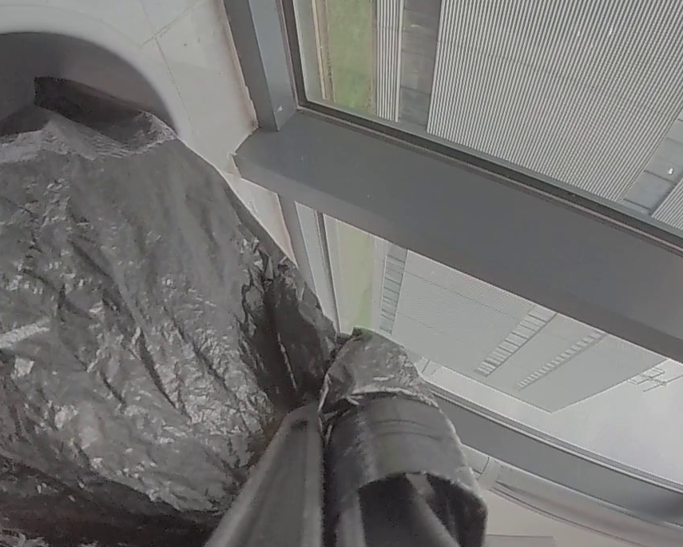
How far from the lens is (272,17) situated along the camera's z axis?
19.69 inches

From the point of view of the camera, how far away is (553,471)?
1.71 meters

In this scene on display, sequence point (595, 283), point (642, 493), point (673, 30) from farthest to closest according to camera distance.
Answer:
point (642, 493), point (595, 283), point (673, 30)

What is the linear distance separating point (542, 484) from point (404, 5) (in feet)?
6.76

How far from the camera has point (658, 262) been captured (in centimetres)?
52.9

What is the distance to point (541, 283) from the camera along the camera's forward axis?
539mm

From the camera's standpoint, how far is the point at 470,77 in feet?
1.66

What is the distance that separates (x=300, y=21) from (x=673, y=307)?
2.229ft

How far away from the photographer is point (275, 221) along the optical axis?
0.93 m

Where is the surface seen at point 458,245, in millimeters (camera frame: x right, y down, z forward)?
(163, -37, 571)

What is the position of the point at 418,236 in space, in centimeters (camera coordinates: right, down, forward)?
(11.0, -5.1, 58.9)

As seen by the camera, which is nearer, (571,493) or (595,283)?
(595,283)

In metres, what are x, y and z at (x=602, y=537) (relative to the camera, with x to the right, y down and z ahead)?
(1.272, 1.340, 1.718)

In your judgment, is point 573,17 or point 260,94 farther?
point 260,94

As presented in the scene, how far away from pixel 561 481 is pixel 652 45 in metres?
1.91

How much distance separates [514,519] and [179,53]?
7.654 ft

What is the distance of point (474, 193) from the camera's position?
1.978 feet

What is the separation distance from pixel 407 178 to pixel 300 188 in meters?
0.17

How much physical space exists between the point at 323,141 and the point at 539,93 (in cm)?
34.6

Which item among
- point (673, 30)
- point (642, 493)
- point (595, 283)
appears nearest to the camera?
point (673, 30)

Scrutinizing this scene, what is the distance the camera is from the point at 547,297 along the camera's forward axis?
0.55 metres

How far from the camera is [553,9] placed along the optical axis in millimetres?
369
